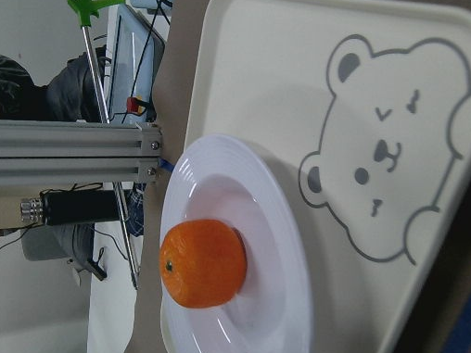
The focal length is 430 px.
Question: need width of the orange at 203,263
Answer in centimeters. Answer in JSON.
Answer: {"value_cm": 7}

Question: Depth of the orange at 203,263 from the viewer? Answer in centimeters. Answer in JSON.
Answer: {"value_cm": 32}

